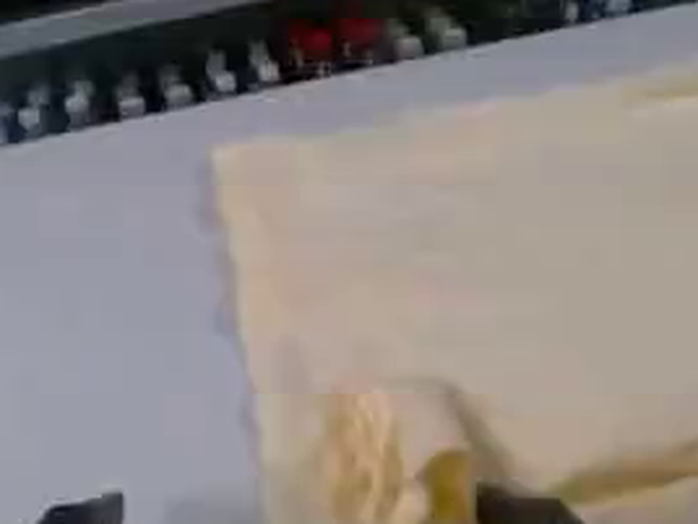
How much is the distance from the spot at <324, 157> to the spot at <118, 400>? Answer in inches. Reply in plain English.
Measured in 3D, the distance from the spot at <324, 157> to the spot at <118, 400> is 8.0in.
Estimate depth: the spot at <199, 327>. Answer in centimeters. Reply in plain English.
Along the camera's viewing axis, the spot at <199, 327> is 32.8cm out.
